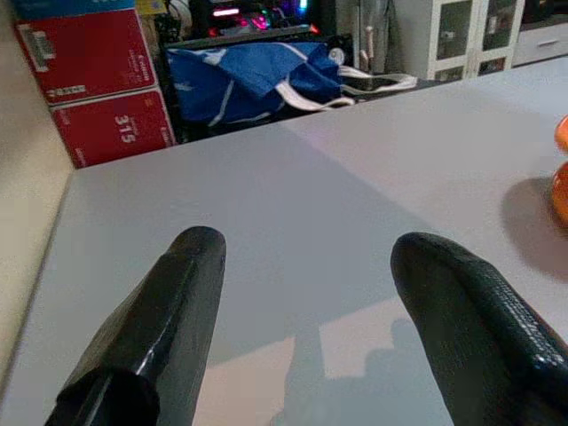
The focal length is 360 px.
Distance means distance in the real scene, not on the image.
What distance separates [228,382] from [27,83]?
45.6cm

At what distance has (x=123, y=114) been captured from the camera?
0.536 metres

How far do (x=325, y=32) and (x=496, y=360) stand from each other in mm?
1185

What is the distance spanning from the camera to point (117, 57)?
50.6 centimetres

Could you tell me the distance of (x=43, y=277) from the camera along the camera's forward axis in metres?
0.299

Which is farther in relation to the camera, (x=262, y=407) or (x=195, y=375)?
(x=262, y=407)

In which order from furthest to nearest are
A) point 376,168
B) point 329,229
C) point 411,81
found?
point 411,81, point 376,168, point 329,229

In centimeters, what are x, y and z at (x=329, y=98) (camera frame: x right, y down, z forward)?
(8.9, -24.8, 78.0)

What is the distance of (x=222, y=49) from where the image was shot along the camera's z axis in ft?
2.212

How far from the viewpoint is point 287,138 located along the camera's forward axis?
54.8cm

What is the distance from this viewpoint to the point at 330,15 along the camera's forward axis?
106.5 cm

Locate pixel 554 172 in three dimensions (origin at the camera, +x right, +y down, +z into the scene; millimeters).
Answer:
(272, -41, 367)

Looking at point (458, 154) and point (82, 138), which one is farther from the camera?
point (82, 138)

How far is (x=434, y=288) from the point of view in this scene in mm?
82

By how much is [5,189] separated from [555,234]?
1.479ft

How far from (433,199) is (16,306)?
35.9 centimetres

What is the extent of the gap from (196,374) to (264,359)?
0.144 meters

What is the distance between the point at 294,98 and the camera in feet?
2.315

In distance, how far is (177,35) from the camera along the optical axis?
1.039 meters

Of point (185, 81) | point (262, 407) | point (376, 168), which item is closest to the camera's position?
point (262, 407)

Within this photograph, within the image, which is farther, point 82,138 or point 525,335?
point 82,138

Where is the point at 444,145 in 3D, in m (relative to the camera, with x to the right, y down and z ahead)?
(0.199, -0.086, 0.460)

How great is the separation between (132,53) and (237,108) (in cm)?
21.9
